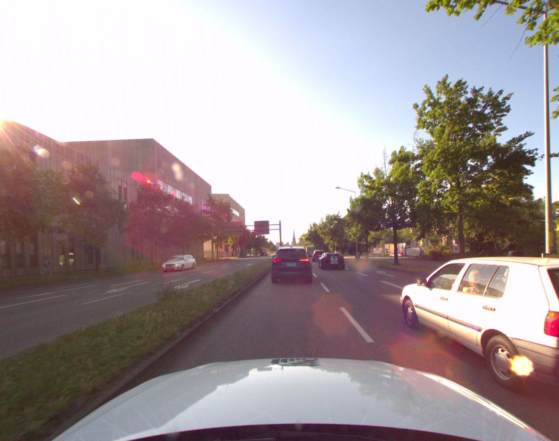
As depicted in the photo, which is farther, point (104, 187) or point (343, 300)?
point (104, 187)

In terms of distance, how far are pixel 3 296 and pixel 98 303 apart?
8479 mm

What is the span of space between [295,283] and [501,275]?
33.3ft

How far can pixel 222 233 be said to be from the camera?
69.4 meters

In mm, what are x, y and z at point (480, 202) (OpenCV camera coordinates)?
(10726, -940, 15151)

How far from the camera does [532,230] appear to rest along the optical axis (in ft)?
66.7

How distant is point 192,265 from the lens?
29552 millimetres

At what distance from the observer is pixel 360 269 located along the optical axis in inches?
867

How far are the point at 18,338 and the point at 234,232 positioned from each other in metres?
57.6

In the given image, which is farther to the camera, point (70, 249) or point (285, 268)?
point (70, 249)

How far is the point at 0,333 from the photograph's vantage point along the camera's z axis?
19.1 ft

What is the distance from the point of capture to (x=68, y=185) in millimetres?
25104

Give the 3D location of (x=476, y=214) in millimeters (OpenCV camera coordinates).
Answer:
(14996, -457, 21549)

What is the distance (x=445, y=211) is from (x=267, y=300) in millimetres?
14098

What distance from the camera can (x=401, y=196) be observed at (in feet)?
75.9

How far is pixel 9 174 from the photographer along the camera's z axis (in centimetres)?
1572

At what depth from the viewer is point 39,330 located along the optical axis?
5.92 m

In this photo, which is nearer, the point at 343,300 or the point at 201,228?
the point at 343,300

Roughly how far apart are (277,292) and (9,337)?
23.7ft

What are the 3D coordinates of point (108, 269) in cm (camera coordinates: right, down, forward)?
(-1879, 538, 3216)

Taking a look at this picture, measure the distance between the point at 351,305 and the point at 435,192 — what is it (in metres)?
11.7

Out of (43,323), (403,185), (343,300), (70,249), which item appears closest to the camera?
(43,323)

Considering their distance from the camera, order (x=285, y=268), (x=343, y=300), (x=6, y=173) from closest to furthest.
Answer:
(x=343, y=300) → (x=285, y=268) → (x=6, y=173)
